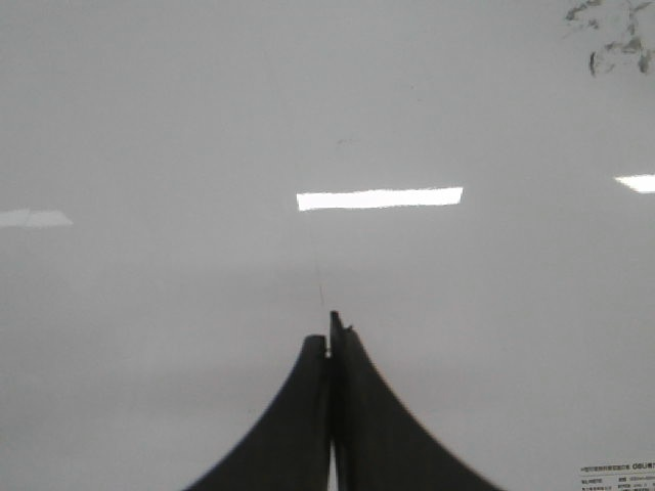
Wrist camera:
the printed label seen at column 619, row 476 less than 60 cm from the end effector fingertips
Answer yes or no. yes
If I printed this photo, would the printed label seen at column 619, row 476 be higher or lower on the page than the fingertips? lower
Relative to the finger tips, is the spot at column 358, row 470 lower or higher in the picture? lower
